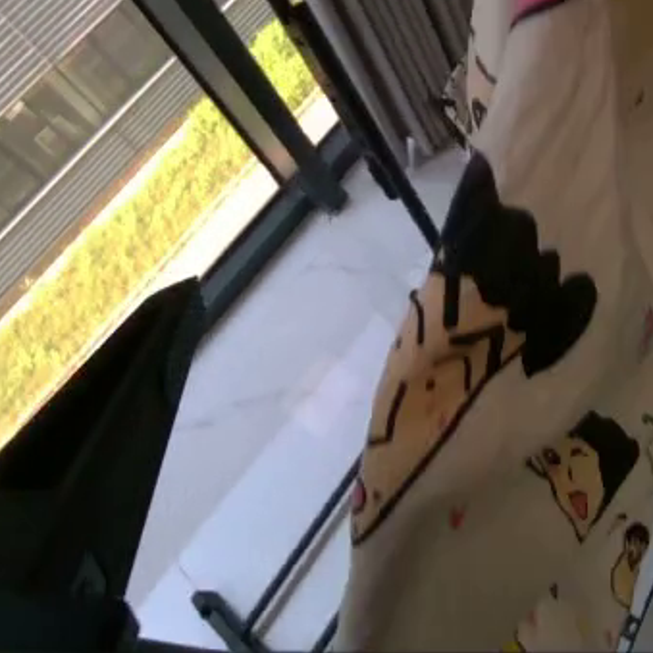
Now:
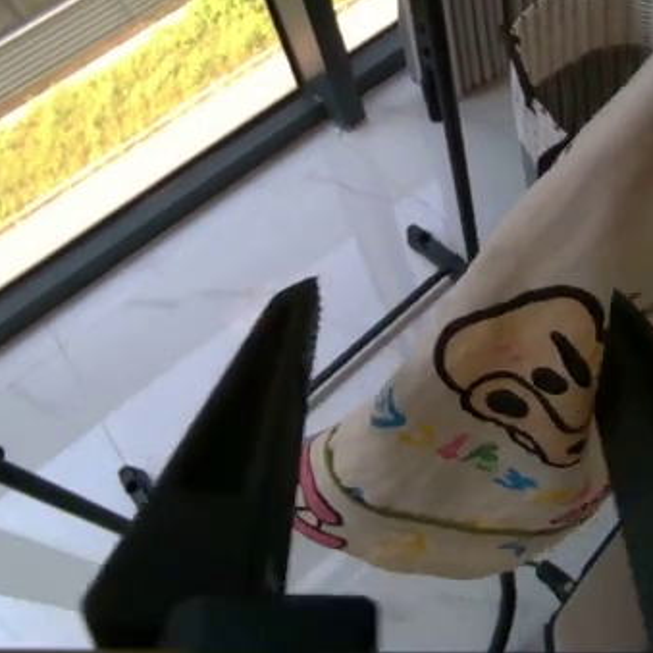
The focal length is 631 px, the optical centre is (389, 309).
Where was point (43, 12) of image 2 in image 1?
[61, 167]
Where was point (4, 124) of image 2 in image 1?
[48, 276]
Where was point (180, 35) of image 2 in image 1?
[184, 153]
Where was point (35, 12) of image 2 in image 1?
[54, 169]
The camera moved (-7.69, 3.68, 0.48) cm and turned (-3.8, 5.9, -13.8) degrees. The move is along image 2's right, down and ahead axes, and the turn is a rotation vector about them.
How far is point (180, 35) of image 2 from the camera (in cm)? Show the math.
Match in image 1: (184, 153)
Lens distortion: small
With the camera's turn undone = (184, 153) rotated by (3.8, -5.9, 13.8) degrees = (156, 46)
Disparity in x = 156 − 180 = -24 px
Pixels from centre = 156 − 389 = -233 px
Depth = (focal length × move right − pixels from centre × move ahead) / disparity = (631 × (-7.69) − (-233) × 0.48) / (-24) = (-4852.39 − (-111.84)) / (-24) = -4740.55 / (-24) = 197.5 cm
